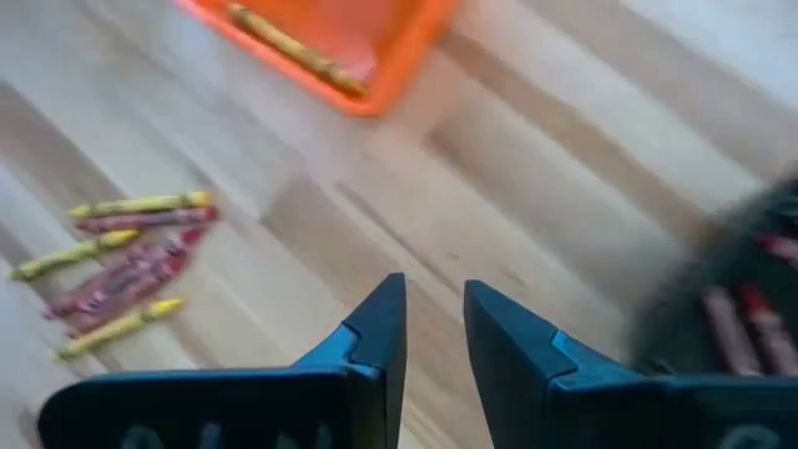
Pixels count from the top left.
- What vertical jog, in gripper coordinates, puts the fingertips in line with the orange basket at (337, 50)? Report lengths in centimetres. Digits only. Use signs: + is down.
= -6.8
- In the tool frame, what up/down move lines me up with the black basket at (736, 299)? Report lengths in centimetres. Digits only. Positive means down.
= 4.1
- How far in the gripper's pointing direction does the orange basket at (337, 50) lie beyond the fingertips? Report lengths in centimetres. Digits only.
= 14.4
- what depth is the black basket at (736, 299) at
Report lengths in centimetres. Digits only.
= 18.4
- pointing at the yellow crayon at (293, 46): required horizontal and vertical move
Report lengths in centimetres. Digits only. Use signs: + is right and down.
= [-7.2, -7.0]
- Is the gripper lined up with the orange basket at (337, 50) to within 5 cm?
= no
